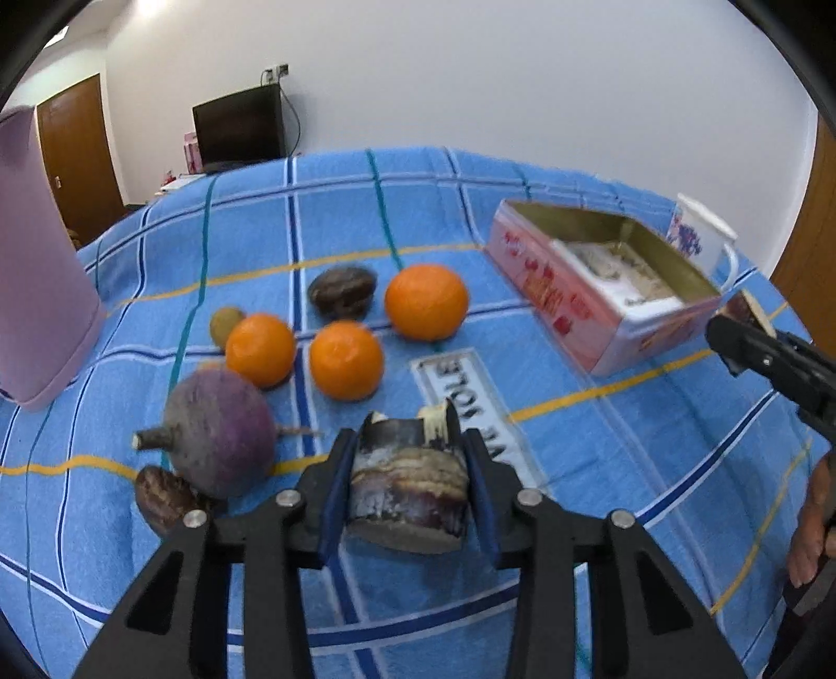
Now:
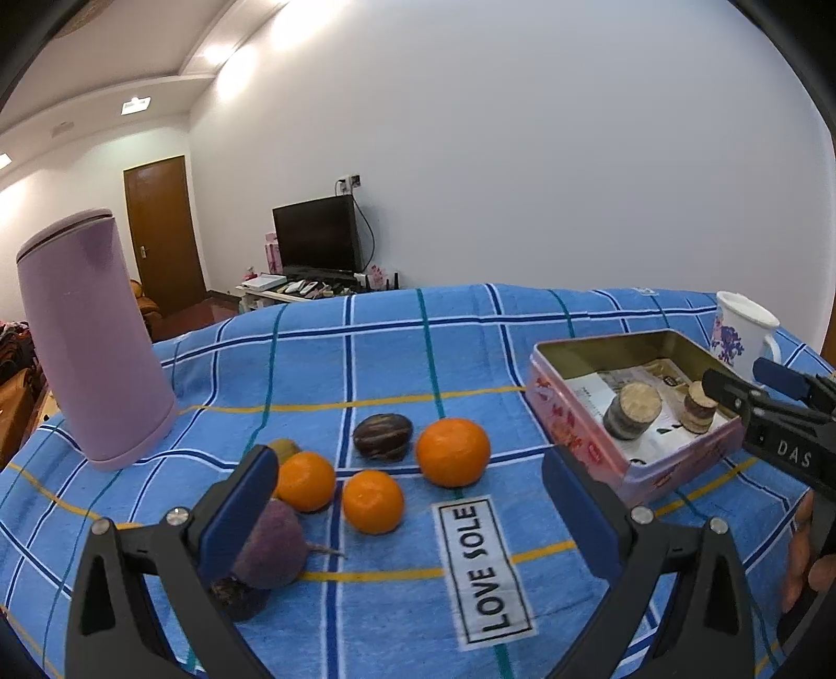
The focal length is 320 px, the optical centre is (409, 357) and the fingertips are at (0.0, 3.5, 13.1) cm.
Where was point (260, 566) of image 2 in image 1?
[229, 461]
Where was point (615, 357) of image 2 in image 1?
[572, 231]
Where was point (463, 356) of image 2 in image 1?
[420, 212]
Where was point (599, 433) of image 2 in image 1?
[585, 285]
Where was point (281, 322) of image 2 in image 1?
[213, 191]
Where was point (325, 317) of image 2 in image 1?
[264, 179]
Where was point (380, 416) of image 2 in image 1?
[336, 269]
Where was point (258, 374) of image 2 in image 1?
[191, 248]
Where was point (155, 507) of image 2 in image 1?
[93, 425]
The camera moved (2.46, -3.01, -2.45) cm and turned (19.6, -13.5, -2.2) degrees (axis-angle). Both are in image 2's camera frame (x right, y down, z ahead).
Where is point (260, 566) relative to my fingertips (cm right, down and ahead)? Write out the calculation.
Match in image 1: (229, 461)
Lens distortion: too large to triangulate
Estimated depth ~ 11.2 cm
Right of the camera ~ -6.8 cm
Down from the camera ~ 9.6 cm
From the fingertips = (right, down, depth) - fingertips = (-6.8, 9.6, 11.2) - (0.0, 3.5, 13.1) = (-6.8, 6.1, -1.9) cm
Between the fingers? no
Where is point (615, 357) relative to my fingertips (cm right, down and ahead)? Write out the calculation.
Match in image 1: (572, 231)
Lens distortion: too large to triangulate
Estimated depth ~ 27.8 cm
Right of the camera ~ 21.1 cm
Down from the camera ~ 0.0 cm
From the fingertips = (right, down, depth) - fingertips = (21.1, 0.0, 27.8) - (0.0, 3.5, 13.1) = (21.1, -3.5, 14.7) cm
Between the fingers? no
